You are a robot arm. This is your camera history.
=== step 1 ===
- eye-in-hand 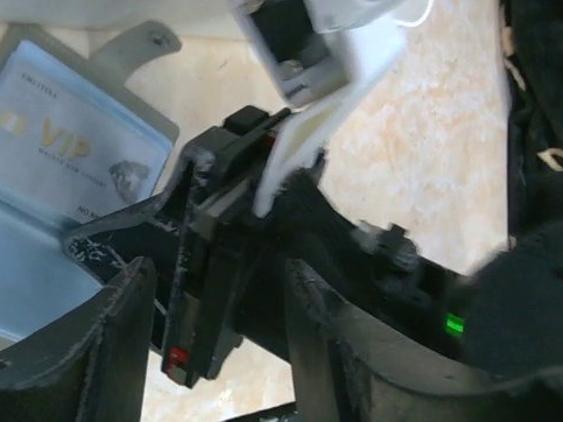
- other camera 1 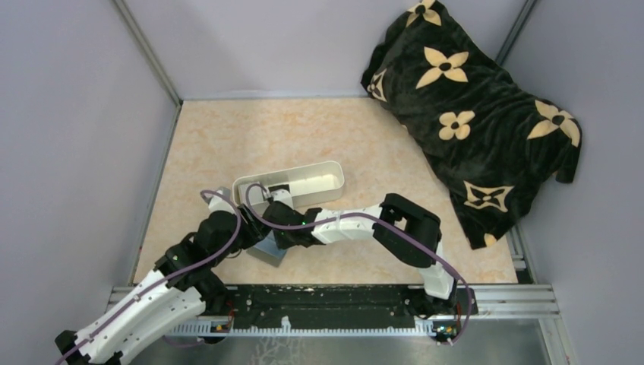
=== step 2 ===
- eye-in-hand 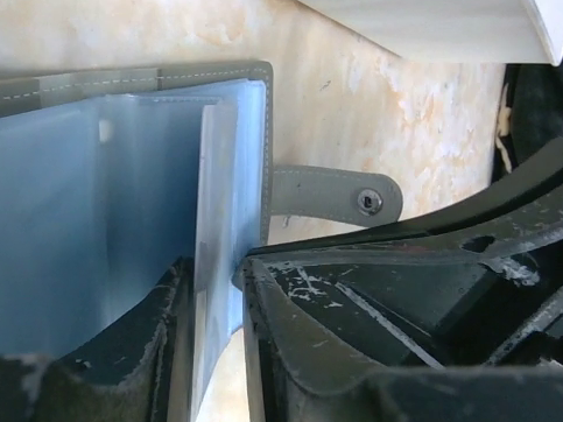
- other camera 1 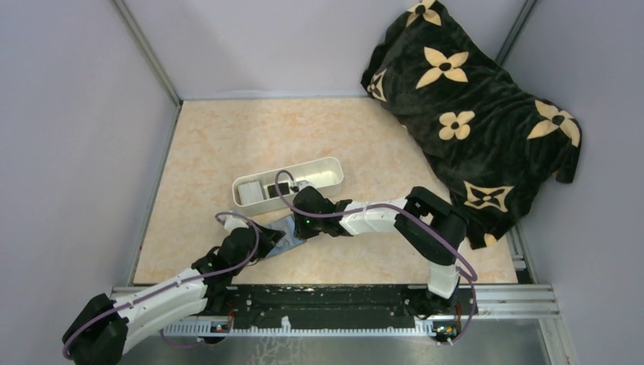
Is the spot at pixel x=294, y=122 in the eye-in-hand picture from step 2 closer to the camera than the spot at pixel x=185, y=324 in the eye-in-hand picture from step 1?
No
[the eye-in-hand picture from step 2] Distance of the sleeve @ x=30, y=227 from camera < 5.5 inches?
Yes
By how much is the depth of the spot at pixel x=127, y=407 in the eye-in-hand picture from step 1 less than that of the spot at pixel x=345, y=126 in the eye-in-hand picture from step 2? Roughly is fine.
7 inches
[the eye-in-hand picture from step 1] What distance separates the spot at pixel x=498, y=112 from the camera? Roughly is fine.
~24 inches
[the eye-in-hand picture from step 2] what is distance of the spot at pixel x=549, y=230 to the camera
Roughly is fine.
~6 inches
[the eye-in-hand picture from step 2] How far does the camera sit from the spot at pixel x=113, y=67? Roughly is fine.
~5 inches
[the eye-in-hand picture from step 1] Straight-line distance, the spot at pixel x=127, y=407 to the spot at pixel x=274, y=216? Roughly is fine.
~3 inches
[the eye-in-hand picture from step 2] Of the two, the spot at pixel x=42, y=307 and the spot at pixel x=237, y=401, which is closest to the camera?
The spot at pixel x=42, y=307
